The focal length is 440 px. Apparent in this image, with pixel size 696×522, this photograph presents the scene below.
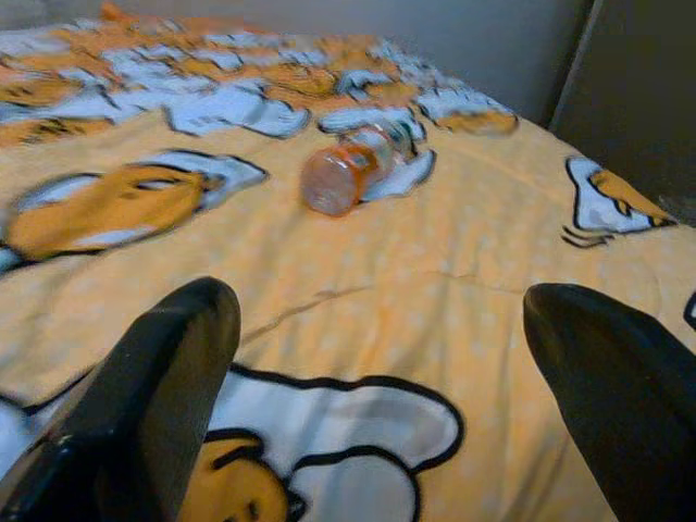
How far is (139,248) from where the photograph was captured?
29.1cm

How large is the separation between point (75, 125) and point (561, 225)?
491mm

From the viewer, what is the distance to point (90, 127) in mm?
465

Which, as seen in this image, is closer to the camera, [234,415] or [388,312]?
[234,415]

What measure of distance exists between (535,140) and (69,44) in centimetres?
87.5

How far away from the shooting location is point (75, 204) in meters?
0.321

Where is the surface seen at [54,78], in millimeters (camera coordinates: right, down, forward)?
(-422, -256, 632)

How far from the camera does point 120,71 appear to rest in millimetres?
702

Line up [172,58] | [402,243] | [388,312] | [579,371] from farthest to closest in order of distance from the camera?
[172,58], [402,243], [388,312], [579,371]

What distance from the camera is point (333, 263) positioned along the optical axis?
302mm

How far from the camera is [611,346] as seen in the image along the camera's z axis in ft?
0.243

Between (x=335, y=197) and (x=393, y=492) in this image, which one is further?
(x=335, y=197)

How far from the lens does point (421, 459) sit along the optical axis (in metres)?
0.233

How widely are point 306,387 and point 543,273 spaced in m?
0.191

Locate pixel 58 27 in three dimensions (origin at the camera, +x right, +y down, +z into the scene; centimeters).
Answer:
(-65.6, -51.9, 99.6)

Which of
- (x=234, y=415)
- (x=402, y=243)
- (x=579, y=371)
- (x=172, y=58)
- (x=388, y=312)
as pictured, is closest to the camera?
(x=579, y=371)

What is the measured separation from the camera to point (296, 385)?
0.234 m

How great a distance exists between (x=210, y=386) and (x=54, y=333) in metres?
0.199

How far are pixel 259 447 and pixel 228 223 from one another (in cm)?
16.6

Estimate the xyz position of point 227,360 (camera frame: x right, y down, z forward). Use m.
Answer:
(-0.027, 0.023, 0.100)

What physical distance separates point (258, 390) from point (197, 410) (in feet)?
0.516

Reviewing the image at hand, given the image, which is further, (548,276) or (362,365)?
(548,276)

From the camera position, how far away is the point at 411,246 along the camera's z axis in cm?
32.5
